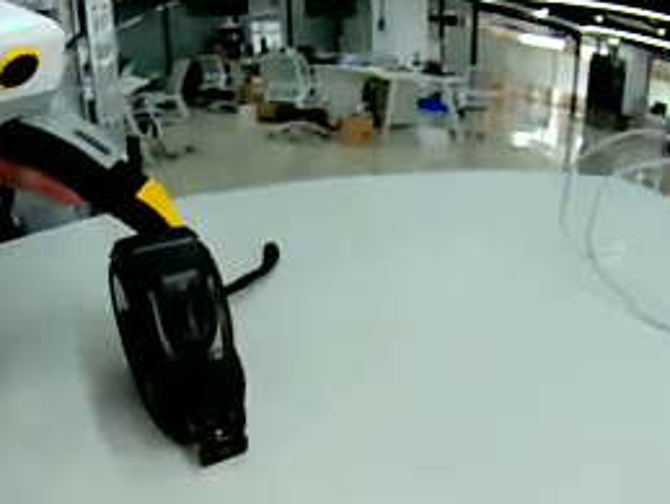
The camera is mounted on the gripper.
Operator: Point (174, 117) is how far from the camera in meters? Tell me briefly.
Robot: The estimated depth of point (174, 117) from the camera is 4.95 m.
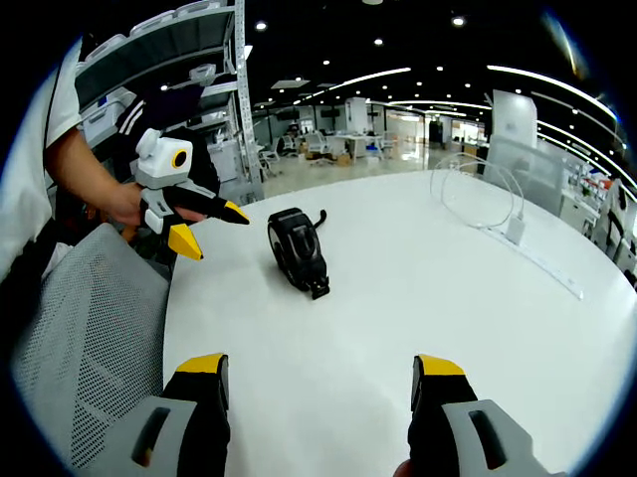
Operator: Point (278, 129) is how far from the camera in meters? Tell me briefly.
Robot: The estimated depth of point (278, 129) from the camera is 4.75 m.
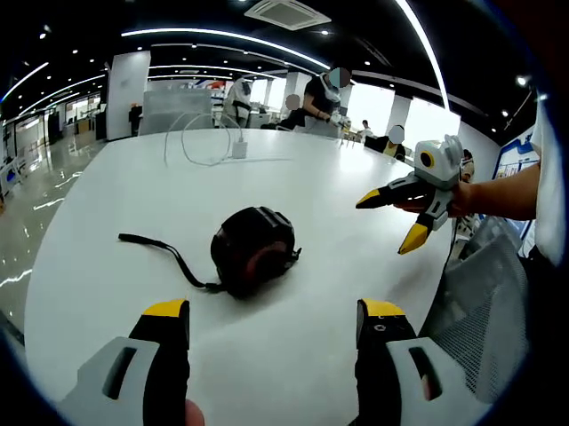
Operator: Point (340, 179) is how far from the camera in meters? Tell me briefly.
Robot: The estimated depth of point (340, 179) from the camera is 0.59 m.
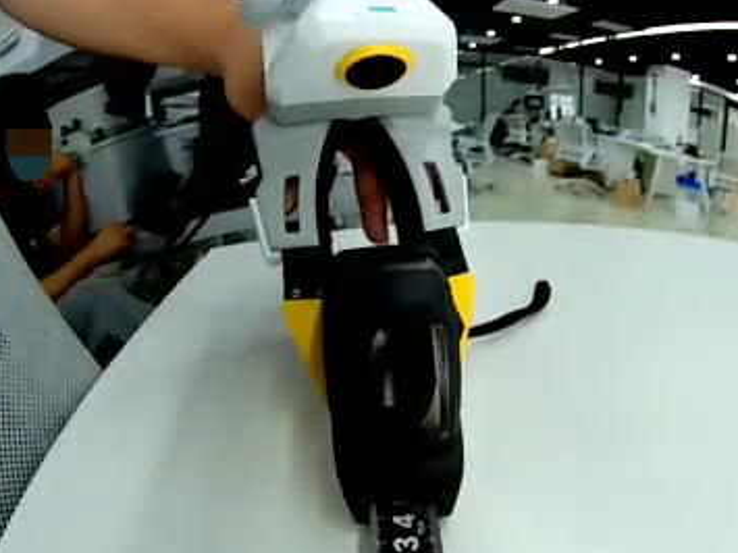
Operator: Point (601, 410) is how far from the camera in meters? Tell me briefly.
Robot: The estimated depth of point (601, 410) from the camera is 0.19 m.
